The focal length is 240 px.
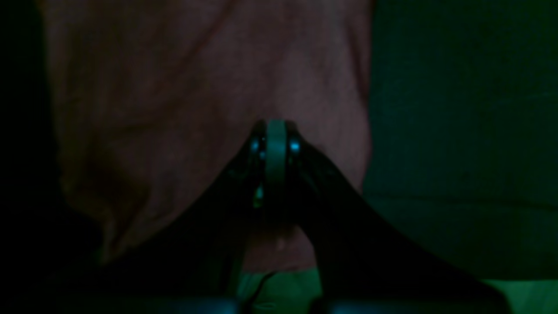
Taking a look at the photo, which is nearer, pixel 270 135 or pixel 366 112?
pixel 270 135

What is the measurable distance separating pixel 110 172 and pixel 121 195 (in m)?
0.019

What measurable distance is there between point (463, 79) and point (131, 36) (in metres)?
0.213

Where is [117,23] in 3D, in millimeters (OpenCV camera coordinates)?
(-109, -90, 159)

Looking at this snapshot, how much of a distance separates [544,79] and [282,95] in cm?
15.3

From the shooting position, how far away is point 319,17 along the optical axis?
141mm

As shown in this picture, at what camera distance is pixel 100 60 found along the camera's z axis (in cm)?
16.7

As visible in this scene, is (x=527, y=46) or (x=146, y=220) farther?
(x=146, y=220)

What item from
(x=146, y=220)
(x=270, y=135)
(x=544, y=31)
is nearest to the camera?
(x=270, y=135)

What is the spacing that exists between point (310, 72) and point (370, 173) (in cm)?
7.8

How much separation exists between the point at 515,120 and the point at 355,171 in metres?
0.099

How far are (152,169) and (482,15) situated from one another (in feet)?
0.756

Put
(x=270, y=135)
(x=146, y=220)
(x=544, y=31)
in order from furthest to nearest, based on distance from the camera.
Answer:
(x=146, y=220) > (x=544, y=31) > (x=270, y=135)

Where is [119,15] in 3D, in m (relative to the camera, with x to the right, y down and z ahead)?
(-0.107, -0.094, 0.158)

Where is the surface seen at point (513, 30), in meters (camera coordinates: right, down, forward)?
(0.132, -0.071, 0.132)

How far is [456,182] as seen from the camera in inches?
6.13

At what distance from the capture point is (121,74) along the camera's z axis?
166mm

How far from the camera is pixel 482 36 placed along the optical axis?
0.441 ft

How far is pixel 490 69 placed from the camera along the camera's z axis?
0.452 ft

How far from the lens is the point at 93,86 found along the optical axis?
0.172 m

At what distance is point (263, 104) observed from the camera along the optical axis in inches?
6.17

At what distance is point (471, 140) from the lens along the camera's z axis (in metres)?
0.148
